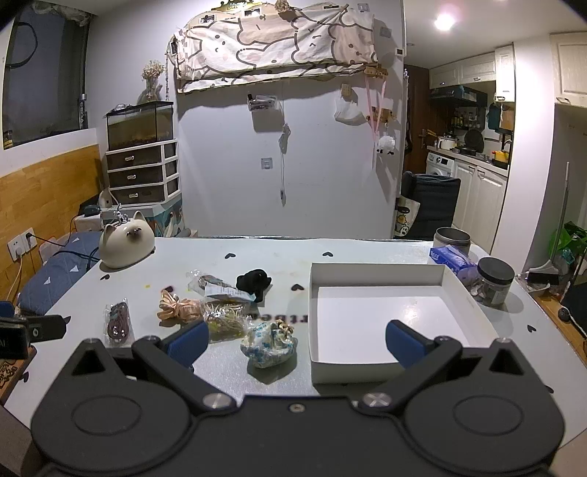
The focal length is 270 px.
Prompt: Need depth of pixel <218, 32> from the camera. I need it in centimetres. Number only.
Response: 95.2

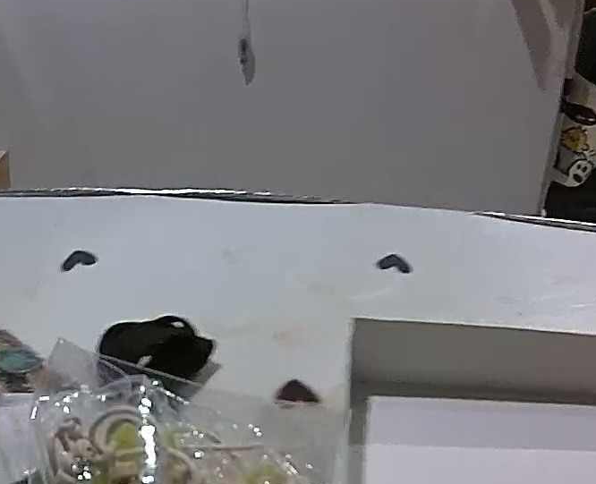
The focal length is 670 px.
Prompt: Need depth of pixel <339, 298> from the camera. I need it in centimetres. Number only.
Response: 50.7

